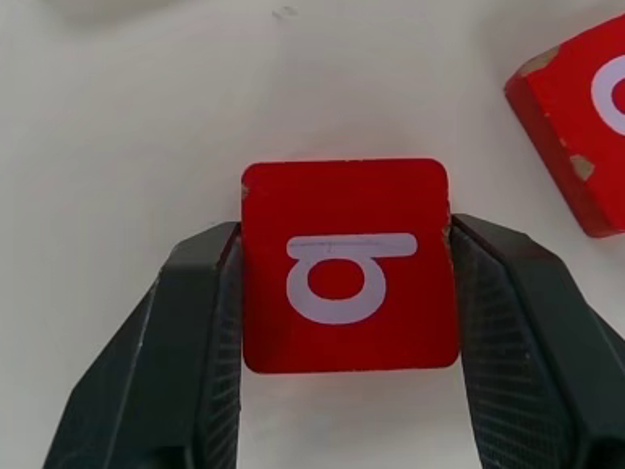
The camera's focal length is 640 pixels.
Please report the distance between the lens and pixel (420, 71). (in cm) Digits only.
10.4
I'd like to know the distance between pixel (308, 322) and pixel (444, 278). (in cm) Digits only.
2.1
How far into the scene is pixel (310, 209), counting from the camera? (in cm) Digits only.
9.4
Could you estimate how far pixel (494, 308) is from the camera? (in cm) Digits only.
7.8
